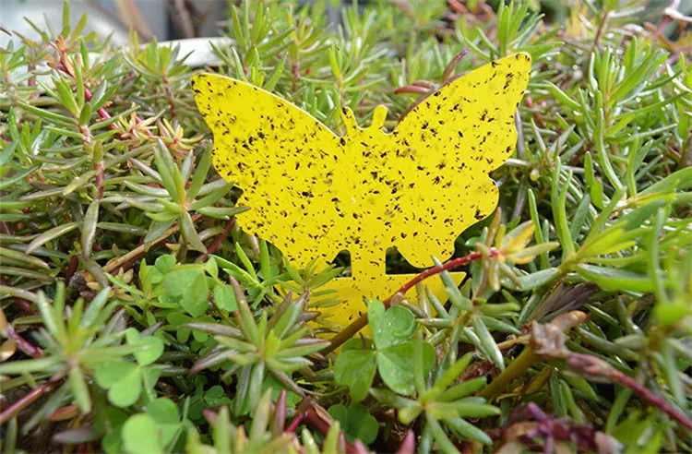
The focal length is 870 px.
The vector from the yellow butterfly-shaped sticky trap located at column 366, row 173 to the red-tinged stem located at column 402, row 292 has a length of 4.3 centimeters.
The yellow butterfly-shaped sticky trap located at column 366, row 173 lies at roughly 29.6 centimeters from the camera.
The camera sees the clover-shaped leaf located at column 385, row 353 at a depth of 27.3 centimeters.
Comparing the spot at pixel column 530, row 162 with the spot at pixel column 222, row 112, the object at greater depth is the spot at pixel column 530, row 162.
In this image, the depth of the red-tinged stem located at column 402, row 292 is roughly 28.3 centimeters.
